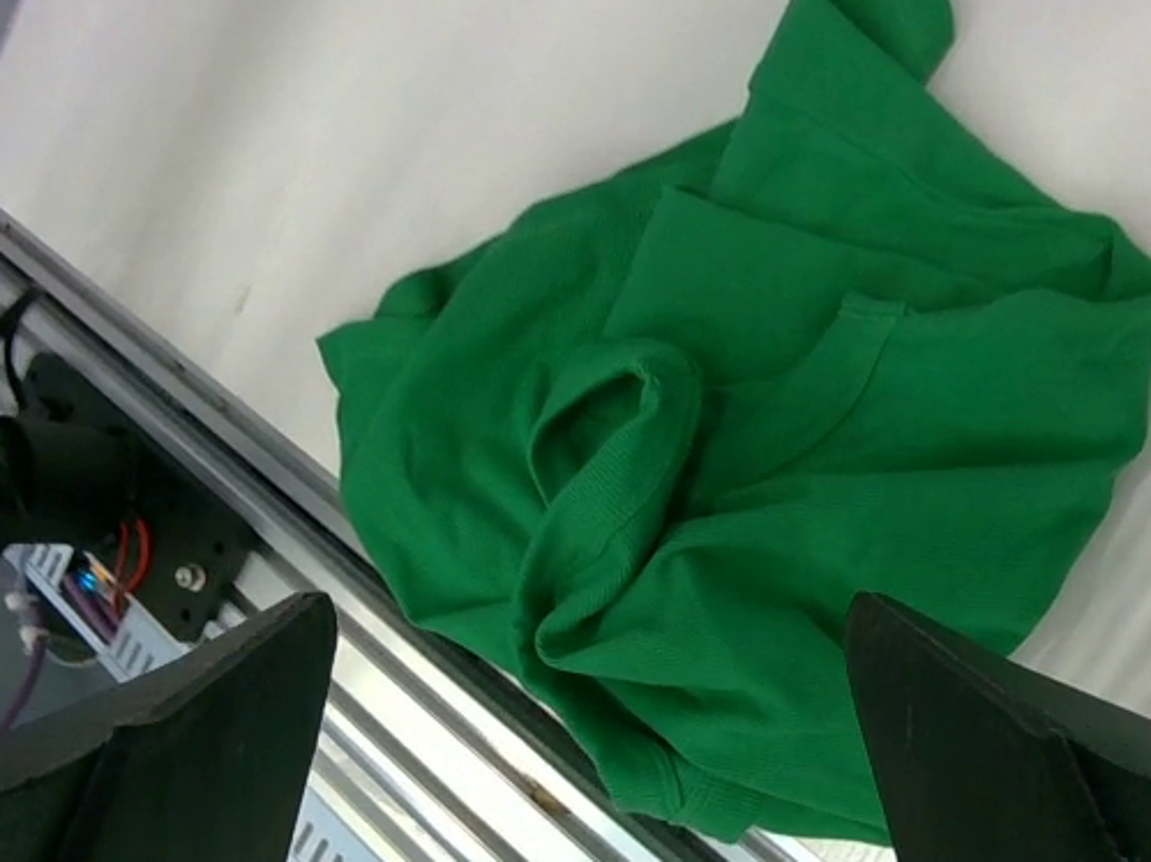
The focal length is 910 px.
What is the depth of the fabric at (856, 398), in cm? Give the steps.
Real size: about 26.3 cm
Endpoints: (502, 666), (1098, 217)
Size in pixels = sqrt((1098 - 502)^2 + (666 - 217)^2) = 746 px
Distance = focal length * real size / size in pixels = 910 * 26.3 / 746 = 32.1 cm
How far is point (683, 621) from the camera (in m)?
0.278
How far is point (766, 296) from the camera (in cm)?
32.2
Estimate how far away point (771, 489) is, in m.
0.295
